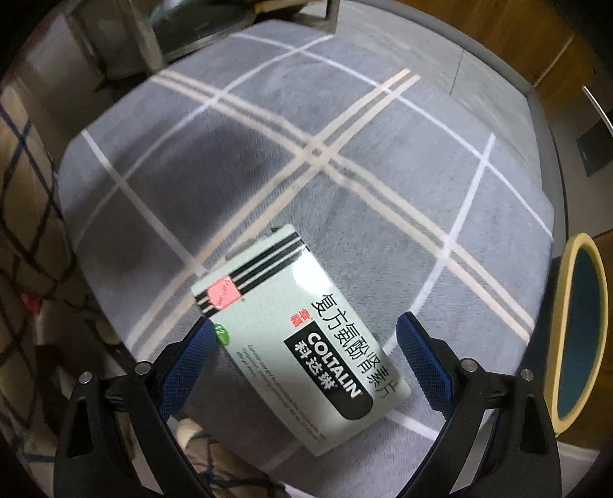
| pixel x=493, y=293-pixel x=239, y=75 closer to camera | pixel x=493, y=293 |
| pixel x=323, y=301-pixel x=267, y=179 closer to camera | pixel x=323, y=301 |
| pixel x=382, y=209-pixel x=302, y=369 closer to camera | pixel x=302, y=369 |
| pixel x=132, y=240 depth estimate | 5.7 inches |
